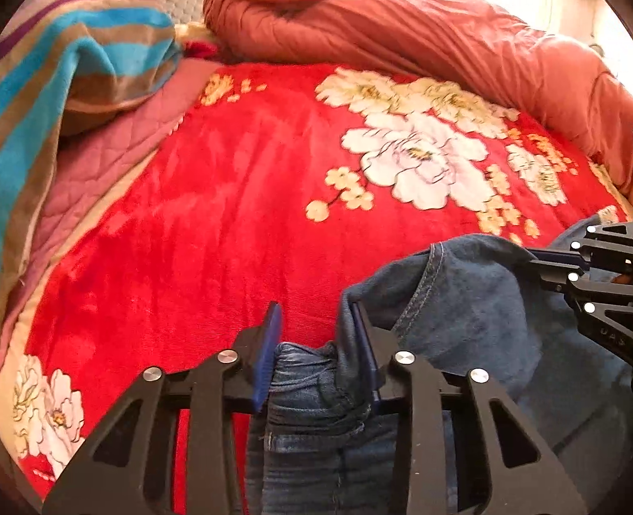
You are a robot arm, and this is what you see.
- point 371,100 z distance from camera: 28.3 cm
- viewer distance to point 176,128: 28.3 cm
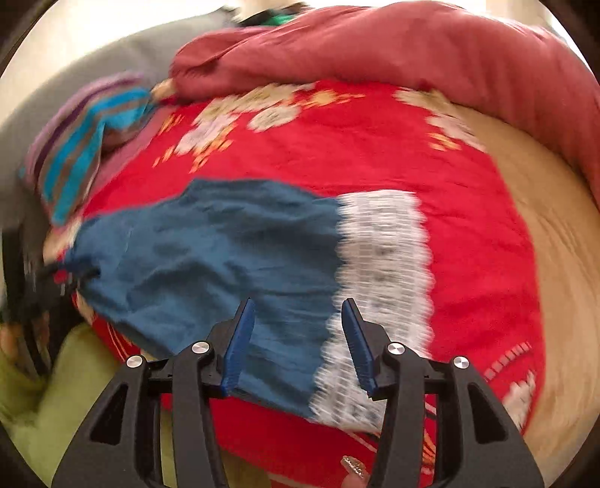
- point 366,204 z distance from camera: 20.0 cm
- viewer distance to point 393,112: 34.8 cm
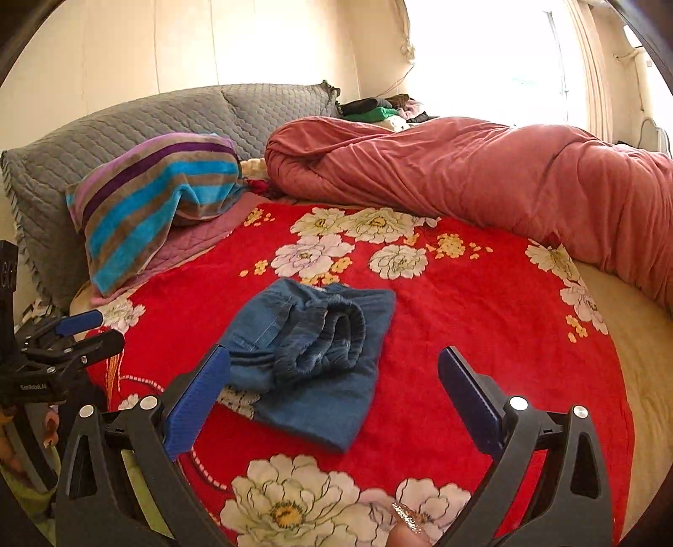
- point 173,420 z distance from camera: 6.0 cm
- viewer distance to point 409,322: 33.8 cm
